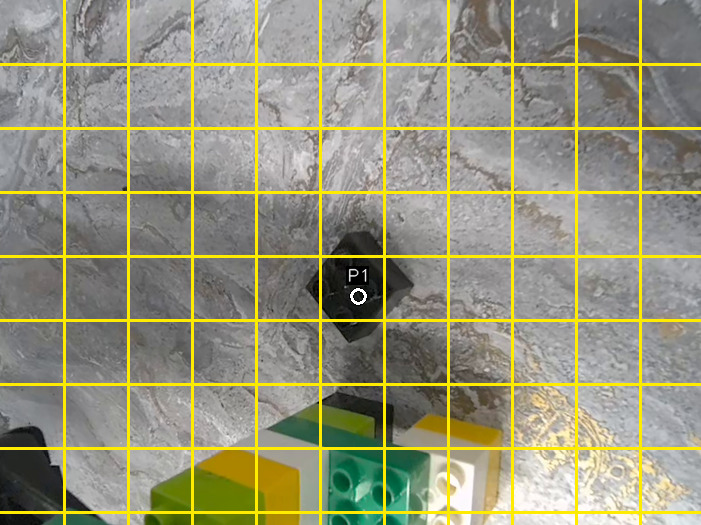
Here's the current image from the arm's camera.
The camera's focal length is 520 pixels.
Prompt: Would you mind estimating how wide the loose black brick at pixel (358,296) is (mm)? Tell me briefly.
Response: That'd be about 35mm.

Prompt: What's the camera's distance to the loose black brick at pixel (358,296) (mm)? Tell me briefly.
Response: Depth: 214mm.

